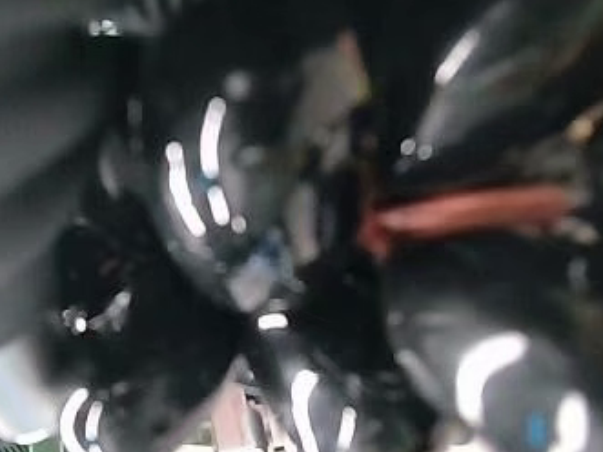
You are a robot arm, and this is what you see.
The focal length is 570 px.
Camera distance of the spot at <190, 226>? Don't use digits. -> sixty-six millimetres
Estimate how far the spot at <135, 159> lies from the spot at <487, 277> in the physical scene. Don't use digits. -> forty-one millimetres
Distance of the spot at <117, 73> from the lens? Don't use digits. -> sixty-five millimetres
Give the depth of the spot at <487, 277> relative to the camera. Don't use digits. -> sixty-five millimetres
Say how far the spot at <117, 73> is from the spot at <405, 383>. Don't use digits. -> fifty millimetres
